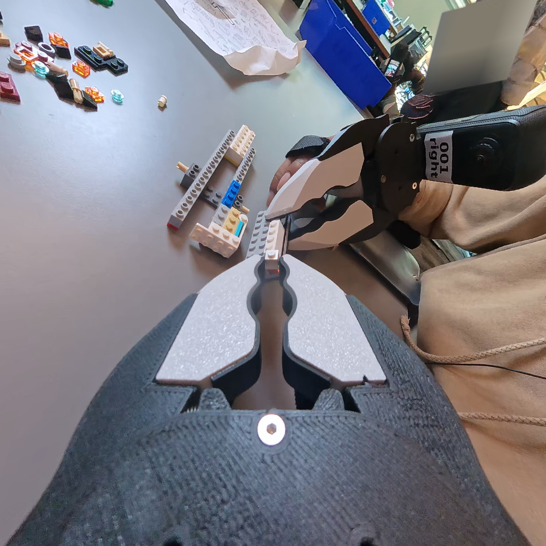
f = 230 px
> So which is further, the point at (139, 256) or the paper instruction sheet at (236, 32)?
the paper instruction sheet at (236, 32)
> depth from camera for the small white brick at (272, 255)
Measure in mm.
139 millimetres
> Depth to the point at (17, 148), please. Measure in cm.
12.6 centimetres
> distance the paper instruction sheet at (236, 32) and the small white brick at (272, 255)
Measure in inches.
16.3 inches
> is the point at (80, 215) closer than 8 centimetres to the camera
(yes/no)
no
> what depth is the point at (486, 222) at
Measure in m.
0.334 metres
